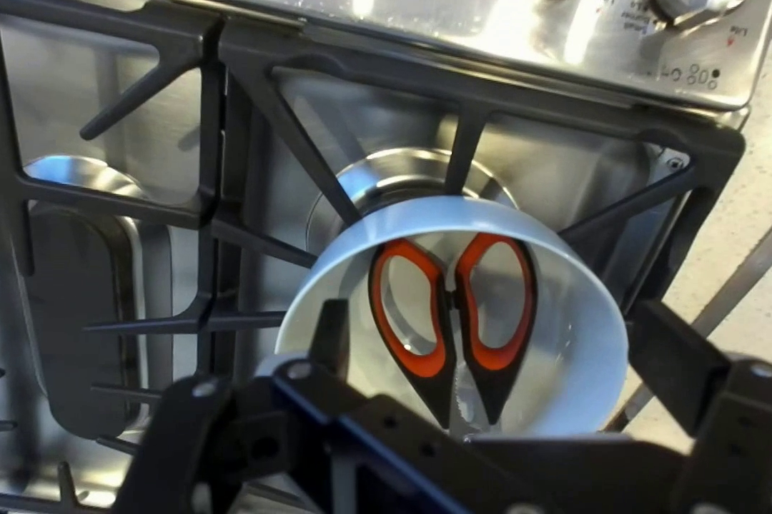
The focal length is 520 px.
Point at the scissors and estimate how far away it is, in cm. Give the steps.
Position in the image: (494, 363)
Opposite edges: (381, 336), (533, 325)
Size in pixels = √((533 − 381)² + (336 − 325)²) = 152 px
True size ≈ 8.5 cm
Distance = focal length × true size / size in pixels = 520 × 8.5 / 152 = 29.1 cm
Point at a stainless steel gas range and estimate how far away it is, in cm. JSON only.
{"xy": [166, 138], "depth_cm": 35.8}
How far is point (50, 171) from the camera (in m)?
0.37
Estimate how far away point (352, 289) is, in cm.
30.6
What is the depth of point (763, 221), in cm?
34.0
